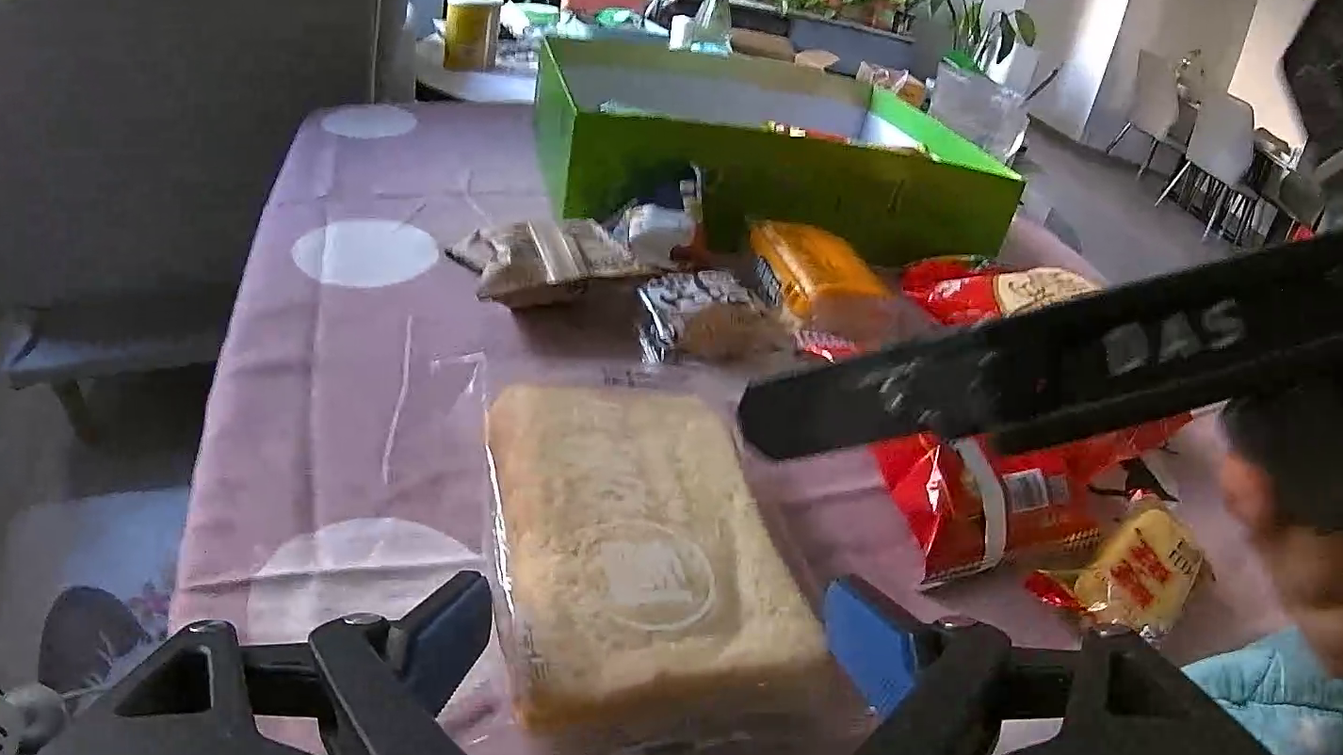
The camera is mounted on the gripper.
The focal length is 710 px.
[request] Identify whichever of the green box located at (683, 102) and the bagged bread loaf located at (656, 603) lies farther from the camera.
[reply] My answer is the green box.
